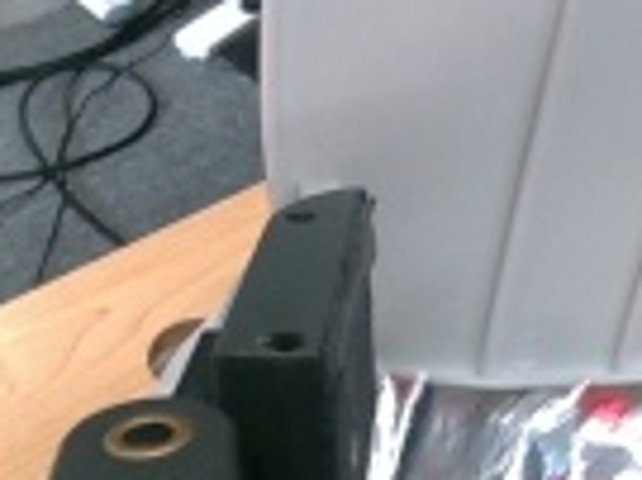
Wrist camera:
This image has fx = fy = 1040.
Question: Which one is farther, camera-wise: point (x=325, y=434) or point (x=26, y=354)?
Answer: Point (x=26, y=354)

Question: Please compute the straight-line distance between point (x=549, y=268) and point (x=173, y=163).
Answer: 1410 millimetres

Question: Depth of point (x=116, y=149) from the viewer?
Answer: 1599 millimetres

Question: Point (x=116, y=149) is how far from point (x=325, y=434)?
Answer: 1552 millimetres

Question: I'd like the distance from the camera to point (x=549, y=268).
Answer: 207 millimetres

Question: Let me know the depth of point (x=173, y=163).
Answer: 1588 millimetres

Question: distance point (x=216, y=40) and point (x=192, y=278)
Answer: 1313 millimetres

